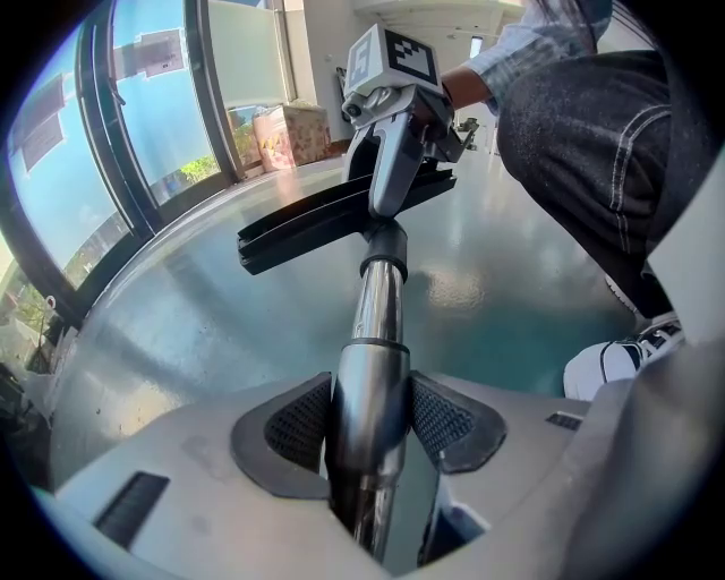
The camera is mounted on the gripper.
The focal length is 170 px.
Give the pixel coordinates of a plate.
not in the image
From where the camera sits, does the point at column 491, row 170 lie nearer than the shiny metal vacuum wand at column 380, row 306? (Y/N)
N
